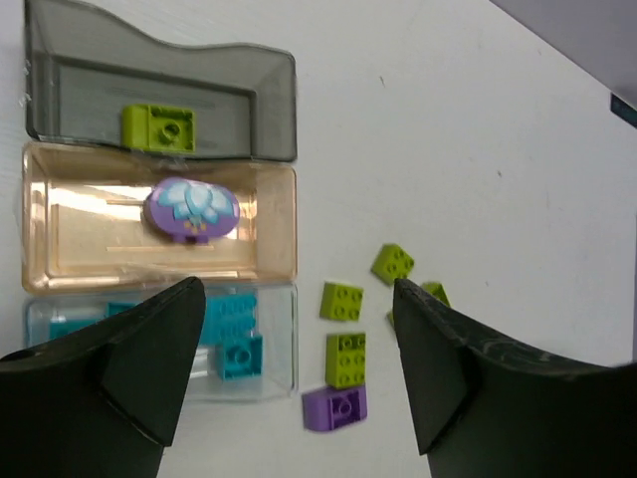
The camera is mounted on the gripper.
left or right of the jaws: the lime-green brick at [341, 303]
right

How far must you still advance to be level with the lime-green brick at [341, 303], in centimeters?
~9.9 cm

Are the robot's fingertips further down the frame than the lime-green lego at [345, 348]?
no

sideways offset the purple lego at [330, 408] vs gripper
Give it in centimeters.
right: 2.2 cm

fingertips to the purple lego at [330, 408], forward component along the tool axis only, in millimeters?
~21 mm

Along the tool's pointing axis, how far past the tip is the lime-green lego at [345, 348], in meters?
~0.068 m

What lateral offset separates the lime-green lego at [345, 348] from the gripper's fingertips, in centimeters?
right: 3.6 cm

